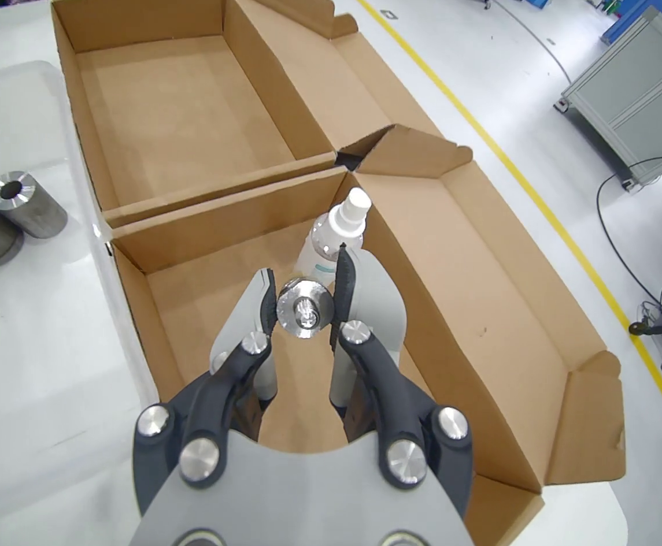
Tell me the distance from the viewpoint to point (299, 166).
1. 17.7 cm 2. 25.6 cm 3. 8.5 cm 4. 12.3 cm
2.
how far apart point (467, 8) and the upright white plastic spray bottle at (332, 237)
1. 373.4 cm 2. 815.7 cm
1.
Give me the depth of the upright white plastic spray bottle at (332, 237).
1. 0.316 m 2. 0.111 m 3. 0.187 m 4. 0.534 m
3.
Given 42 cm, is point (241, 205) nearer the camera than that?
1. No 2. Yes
2.
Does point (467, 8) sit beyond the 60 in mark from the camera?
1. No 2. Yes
2.
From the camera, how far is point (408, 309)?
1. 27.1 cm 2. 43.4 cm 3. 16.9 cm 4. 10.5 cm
1.
